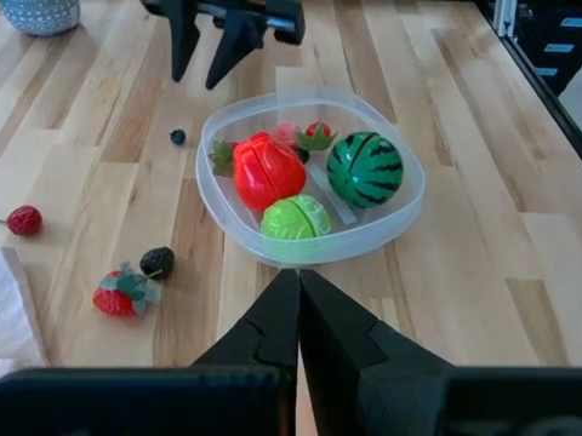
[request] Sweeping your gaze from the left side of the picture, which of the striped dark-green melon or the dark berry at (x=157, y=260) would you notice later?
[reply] The striped dark-green melon
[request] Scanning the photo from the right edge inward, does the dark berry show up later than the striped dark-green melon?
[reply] Yes
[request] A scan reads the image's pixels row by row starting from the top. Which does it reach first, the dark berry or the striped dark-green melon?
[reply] The striped dark-green melon
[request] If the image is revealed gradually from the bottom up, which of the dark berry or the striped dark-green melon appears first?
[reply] The dark berry
